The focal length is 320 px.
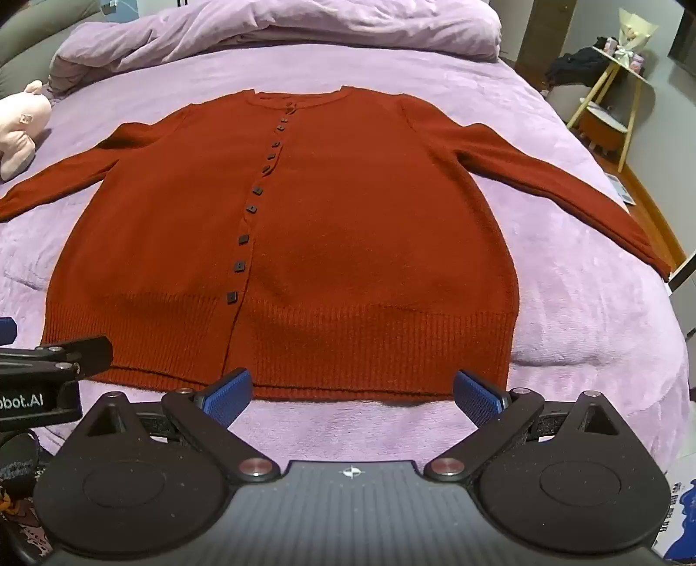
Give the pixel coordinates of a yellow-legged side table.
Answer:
[633, 118]

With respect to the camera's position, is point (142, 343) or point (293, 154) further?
point (293, 154)

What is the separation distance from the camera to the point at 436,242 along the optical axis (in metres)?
0.268

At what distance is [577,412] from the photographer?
0.069 m

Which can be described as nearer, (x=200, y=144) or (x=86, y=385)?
(x=86, y=385)

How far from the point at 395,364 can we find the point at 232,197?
0.206m

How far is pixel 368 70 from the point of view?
59.8cm

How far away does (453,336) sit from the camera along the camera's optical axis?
0.220m

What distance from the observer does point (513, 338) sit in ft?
0.758

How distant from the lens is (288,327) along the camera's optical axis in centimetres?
21.2

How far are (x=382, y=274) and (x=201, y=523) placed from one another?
216mm

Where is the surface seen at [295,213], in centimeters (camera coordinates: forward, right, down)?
(27.0, -4.8, -6.8)

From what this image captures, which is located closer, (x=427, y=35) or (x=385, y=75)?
(x=385, y=75)

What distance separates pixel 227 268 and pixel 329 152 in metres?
0.189

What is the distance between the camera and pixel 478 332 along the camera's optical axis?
223mm

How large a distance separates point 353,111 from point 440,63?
49.1 centimetres

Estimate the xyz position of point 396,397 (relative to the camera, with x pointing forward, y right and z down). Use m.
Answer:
(0.203, 0.029, 0.068)

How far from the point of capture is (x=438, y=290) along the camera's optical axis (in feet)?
0.785
